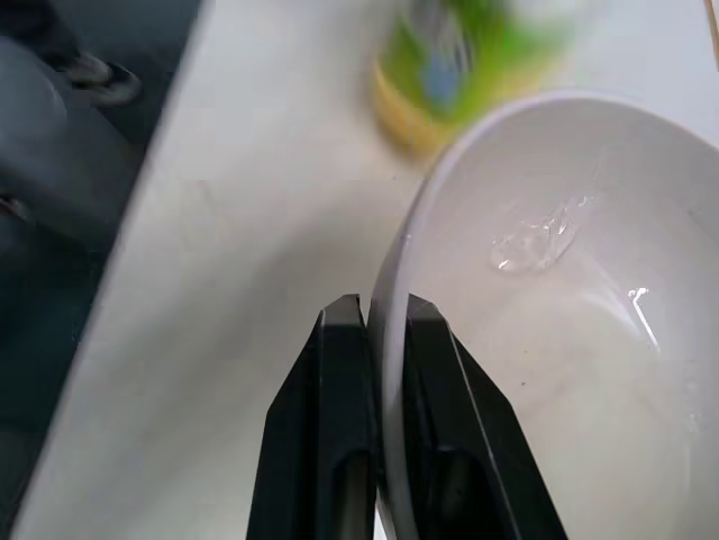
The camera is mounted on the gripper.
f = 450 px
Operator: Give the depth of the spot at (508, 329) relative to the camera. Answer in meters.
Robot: Around 0.142 m.
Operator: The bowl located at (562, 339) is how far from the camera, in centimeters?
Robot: Around 14.6 cm.
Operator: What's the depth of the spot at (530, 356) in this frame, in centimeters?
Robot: Around 14.1 cm.
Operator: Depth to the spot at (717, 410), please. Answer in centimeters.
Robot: Around 14.1 cm.
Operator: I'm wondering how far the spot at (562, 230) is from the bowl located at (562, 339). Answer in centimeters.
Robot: Around 3.6 cm.
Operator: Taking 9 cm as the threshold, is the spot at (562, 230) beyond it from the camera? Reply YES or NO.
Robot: YES.
